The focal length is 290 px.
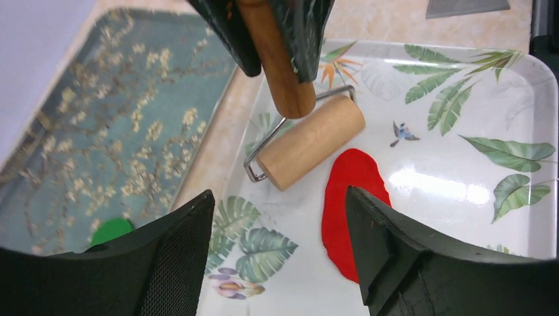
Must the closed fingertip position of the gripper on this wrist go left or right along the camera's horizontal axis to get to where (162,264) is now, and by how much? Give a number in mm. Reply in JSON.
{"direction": "left", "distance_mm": 34}

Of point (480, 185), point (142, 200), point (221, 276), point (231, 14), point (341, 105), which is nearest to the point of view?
point (231, 14)

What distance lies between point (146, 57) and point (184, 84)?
0.102 m

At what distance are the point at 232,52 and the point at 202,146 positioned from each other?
0.777ft

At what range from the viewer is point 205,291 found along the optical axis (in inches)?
12.01

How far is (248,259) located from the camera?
306mm

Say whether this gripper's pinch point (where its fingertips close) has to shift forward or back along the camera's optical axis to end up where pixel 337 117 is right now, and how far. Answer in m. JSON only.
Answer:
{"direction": "forward", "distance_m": 0.084}

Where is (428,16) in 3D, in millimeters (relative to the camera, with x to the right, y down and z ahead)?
(181, -179, 356)

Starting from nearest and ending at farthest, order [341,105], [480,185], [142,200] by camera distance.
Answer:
1. [341,105]
2. [480,185]
3. [142,200]

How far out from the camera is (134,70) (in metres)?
0.448

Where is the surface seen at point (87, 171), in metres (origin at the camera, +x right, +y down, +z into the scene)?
(-0.281, 0.019, 0.402)

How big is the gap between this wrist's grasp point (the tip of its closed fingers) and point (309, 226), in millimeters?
163

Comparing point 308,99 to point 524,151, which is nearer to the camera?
point 308,99

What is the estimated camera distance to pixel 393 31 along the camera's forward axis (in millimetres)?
360

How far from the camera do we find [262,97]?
0.370m

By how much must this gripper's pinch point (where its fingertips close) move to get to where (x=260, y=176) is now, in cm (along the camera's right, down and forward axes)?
(-2.8, 0.2, 18.5)

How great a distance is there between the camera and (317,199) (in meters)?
0.309

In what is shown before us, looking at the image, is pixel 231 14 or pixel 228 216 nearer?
pixel 231 14

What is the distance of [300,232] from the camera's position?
0.989 feet

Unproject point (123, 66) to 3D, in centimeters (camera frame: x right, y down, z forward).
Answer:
(-26.1, -14.8, 45.8)

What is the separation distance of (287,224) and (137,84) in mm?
322

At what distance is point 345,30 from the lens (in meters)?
0.378

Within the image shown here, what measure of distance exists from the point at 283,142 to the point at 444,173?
0.570 ft

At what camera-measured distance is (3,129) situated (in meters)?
0.469

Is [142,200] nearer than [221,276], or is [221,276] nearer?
[221,276]

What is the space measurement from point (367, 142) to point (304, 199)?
0.310 ft

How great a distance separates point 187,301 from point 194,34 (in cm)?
43.6
